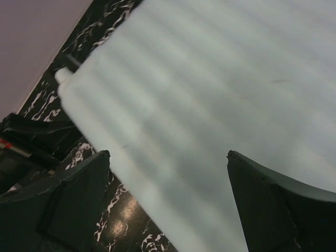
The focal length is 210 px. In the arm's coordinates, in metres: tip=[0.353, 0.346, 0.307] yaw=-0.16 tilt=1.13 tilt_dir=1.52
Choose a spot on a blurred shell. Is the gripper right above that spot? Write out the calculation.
Blurred shell: pixel (210, 94)
Going straight down, the gripper lands at: (181, 161)
Offset right in the picture ≈ 0.031 m
Offset up in the picture ≈ 0.063 m
Picture right, in the arm's axes = (cos(yaw), sin(yaw)) = (cos(-0.16), sin(-0.16)) = (0.987, -0.159)
Picture up, in the arm's axes = (-sin(yaw), cos(yaw)) = (0.159, 0.987)
Move = offset right × picture right + offset up × picture up = 0.031 × (0.987, -0.159) + 0.063 × (0.159, 0.987) = (0.041, 0.057) m
Goal = tip + move = (0.353, 0.346) + (0.041, 0.057) = (0.394, 0.403) m
Distance to move = √(0.041² + 0.057²) = 0.070 m
Lined up (within 0.02 m)? 0.070 ≥ 0.02, so no
